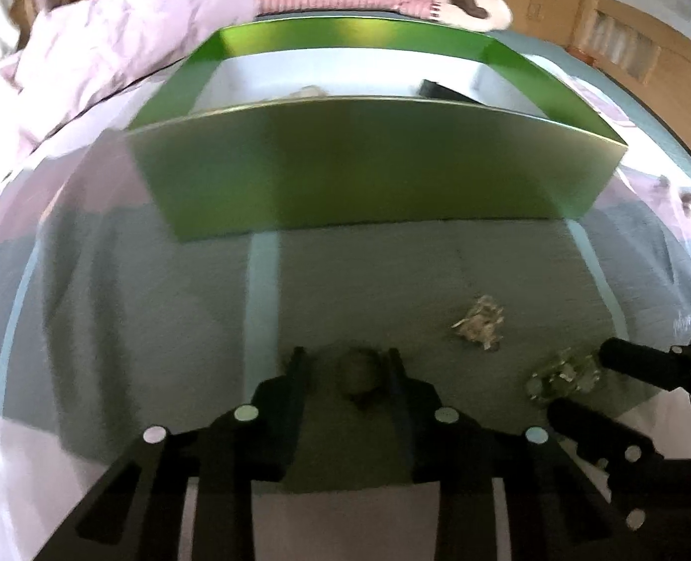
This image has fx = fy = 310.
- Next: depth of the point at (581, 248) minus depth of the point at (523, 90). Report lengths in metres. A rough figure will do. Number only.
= -0.04
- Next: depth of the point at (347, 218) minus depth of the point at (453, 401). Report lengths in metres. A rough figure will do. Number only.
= 0.04
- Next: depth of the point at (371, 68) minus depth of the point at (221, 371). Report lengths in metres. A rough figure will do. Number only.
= 0.13
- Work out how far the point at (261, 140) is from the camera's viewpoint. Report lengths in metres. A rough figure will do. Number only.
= 0.11
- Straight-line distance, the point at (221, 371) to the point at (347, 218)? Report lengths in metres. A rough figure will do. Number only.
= 0.09
